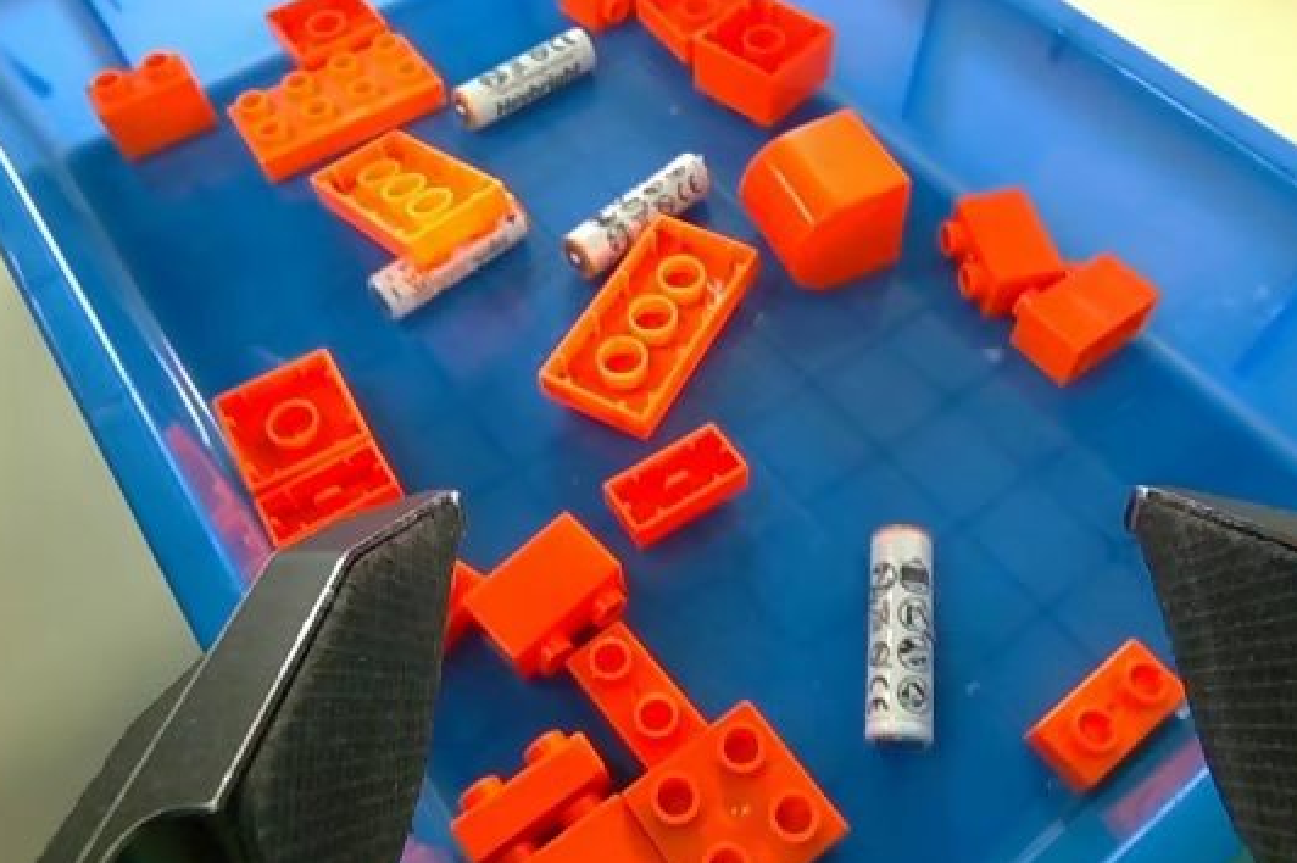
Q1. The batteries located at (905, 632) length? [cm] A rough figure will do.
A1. about 5 centimetres

